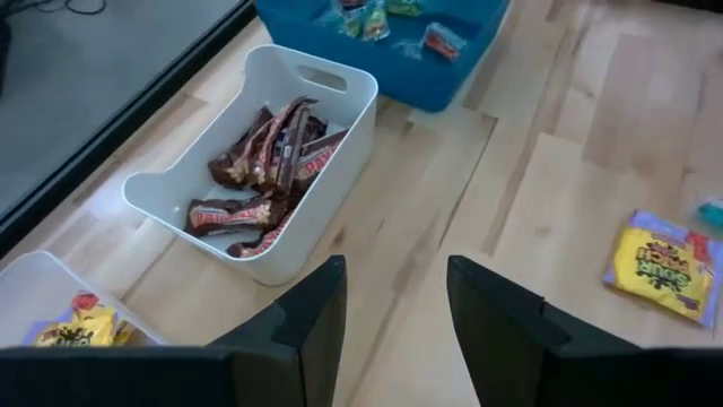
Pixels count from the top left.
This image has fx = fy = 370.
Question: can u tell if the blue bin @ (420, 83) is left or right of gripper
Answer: right

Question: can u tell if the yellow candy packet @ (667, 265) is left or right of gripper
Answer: right

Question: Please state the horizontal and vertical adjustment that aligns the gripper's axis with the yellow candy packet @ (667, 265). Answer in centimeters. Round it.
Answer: right by 23 cm, down by 9 cm

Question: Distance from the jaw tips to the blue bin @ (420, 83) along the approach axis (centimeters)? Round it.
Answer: roughly 29 cm

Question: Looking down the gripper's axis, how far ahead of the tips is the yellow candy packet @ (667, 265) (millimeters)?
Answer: roughly 160 mm

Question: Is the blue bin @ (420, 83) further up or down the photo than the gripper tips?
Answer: up

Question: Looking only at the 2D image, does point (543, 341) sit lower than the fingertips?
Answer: yes

